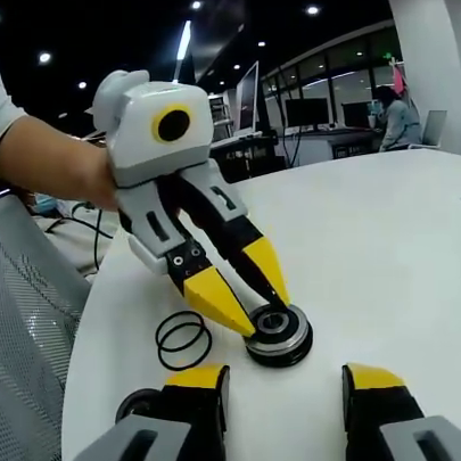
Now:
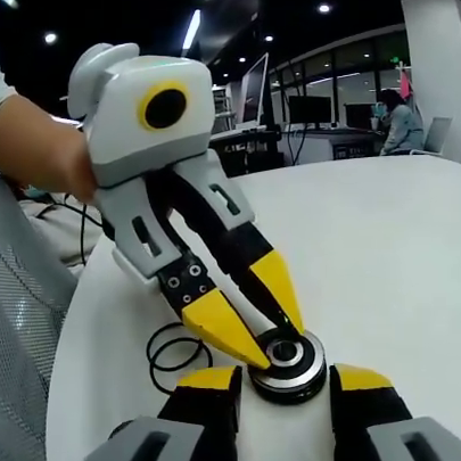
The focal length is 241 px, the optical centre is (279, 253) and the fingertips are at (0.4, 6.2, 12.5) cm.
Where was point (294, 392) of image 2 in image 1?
[281, 355]
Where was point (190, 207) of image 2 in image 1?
[194, 205]
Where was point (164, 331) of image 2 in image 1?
[171, 319]
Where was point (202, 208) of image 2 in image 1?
[204, 205]
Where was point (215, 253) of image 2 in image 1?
[216, 243]
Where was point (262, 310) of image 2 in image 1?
[253, 286]
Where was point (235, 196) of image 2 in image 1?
[231, 195]
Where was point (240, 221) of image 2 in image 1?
[236, 214]
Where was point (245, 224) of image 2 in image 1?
[240, 217]
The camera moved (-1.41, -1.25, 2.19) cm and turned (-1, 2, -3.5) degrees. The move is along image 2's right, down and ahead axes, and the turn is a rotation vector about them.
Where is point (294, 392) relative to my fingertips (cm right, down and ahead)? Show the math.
Match in image 1: (281, 355)
Lens distortion: too large to triangulate
Depth ≈ 10.5 cm
Right of the camera ≈ 0.8 cm
Down from the camera ≈ 6.9 cm
From the fingertips = (right, down, depth) - fingertips = (0.8, 6.9, 10.5) - (0.4, 6.2, 12.5) = (0.4, 0.7, -2.0) cm
Between the fingers? yes
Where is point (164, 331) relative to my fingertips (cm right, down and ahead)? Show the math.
Match in image 1: (171, 319)
Lens distortion: too large to triangulate
Depth ≈ 16.0 cm
Right of the camera ≈ -8.6 cm
Down from the camera ≈ 5.9 cm
From the fingertips = (right, down, depth) - fingertips = (-8.6, 5.9, 16.0) - (0.4, 6.2, 12.5) = (-9.0, -0.3, 3.5) cm
Between the fingers? no
